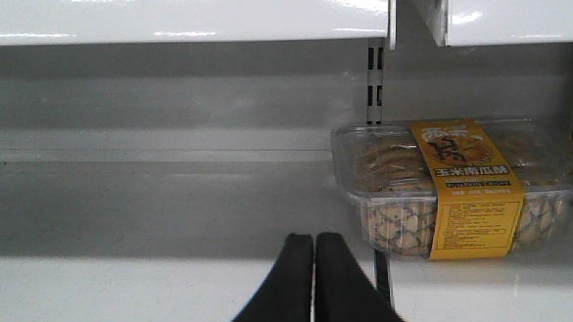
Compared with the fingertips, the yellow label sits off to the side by 14 centimeters to the right.
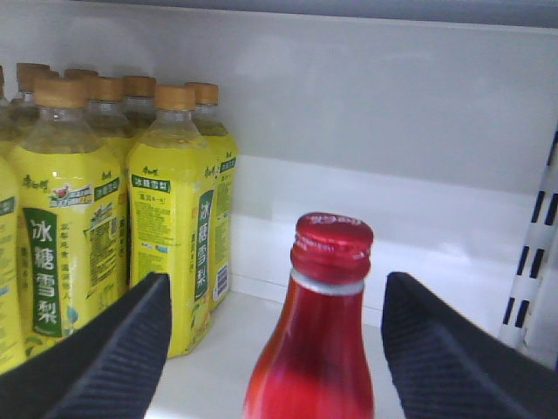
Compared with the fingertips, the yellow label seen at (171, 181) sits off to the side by 7 centimeters to the left.
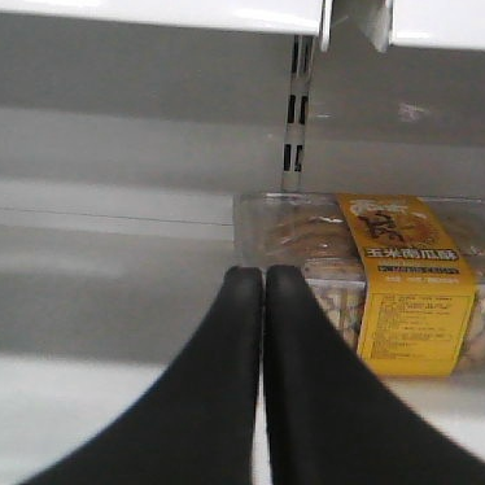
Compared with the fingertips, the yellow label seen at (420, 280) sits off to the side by 11 centimeters to the right.
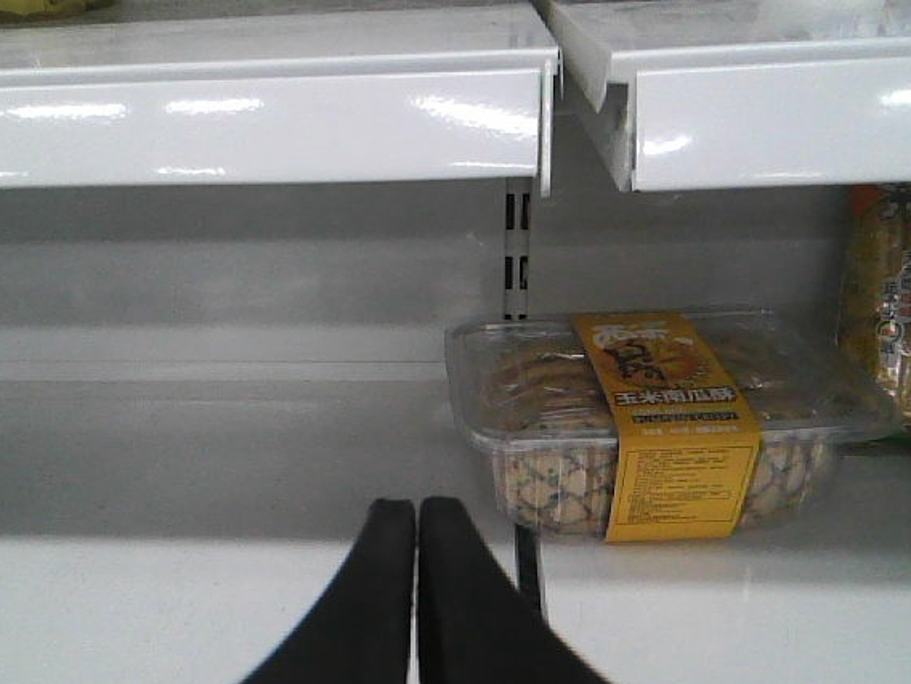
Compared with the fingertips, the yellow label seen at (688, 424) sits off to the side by 14 centimeters to the right.
